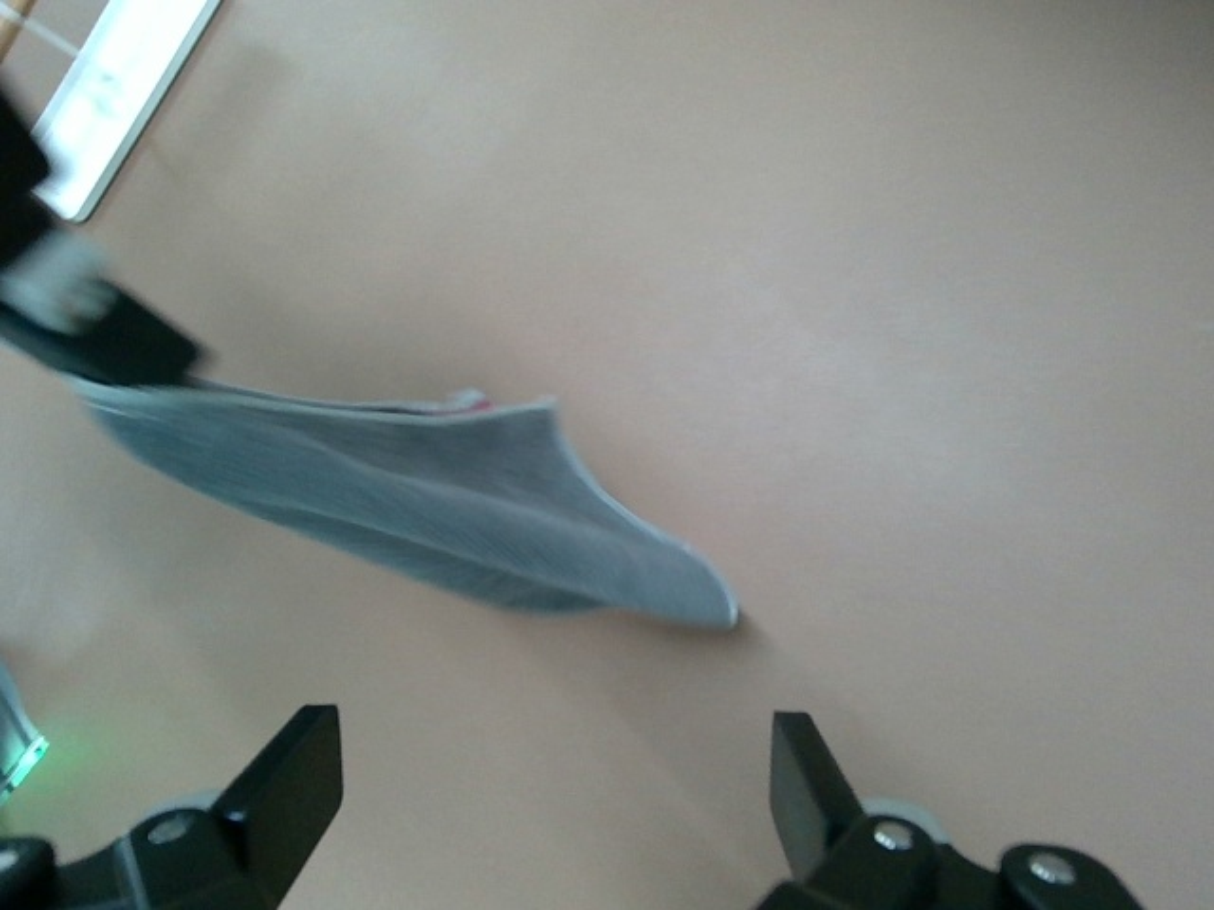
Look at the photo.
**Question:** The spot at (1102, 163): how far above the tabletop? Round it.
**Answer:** 0 centimeters

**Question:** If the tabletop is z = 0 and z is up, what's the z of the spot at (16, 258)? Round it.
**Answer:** 23 centimeters

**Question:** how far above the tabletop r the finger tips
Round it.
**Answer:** 27 centimeters

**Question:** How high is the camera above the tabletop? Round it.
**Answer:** 43 centimeters

